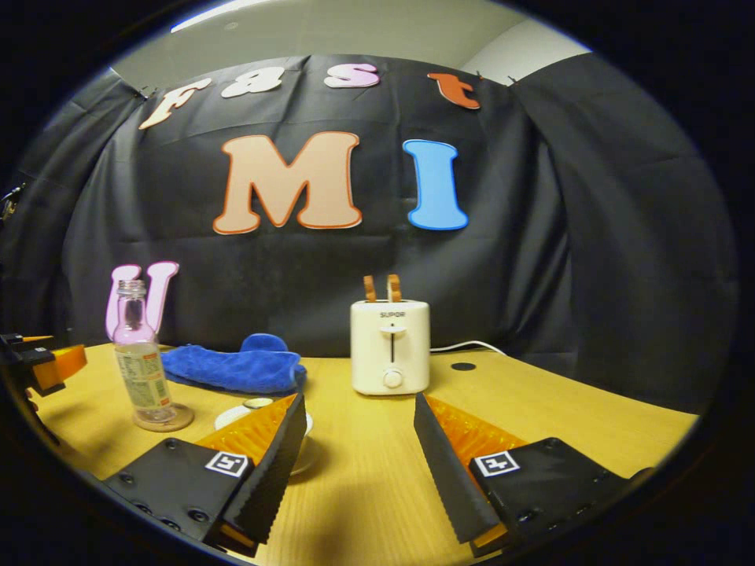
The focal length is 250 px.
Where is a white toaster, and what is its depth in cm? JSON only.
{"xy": [390, 325], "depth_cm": 37.2}
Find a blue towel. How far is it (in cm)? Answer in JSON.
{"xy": [260, 370], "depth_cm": 38.4}
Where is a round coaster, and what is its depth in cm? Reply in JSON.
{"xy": [184, 413], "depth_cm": 23.9}
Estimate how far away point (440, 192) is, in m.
0.618
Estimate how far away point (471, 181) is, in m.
0.626
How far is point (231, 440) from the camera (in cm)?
8.0
